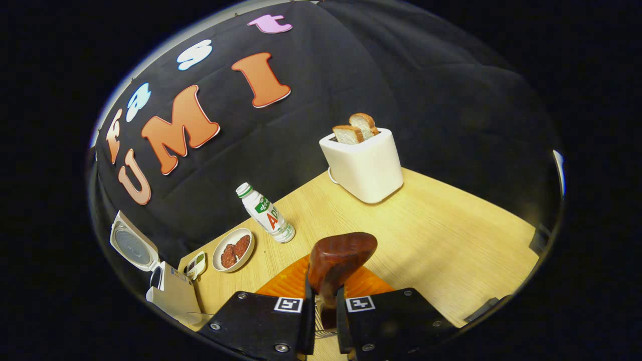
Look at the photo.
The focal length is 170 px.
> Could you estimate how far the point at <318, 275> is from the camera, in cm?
7.8 cm
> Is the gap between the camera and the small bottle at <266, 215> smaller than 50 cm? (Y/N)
Y
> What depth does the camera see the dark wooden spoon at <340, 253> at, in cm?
7.0 cm
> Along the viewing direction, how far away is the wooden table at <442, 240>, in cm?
20.2 cm
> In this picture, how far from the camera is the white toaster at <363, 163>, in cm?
29.2 cm
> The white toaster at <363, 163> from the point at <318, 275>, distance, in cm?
25.1 cm
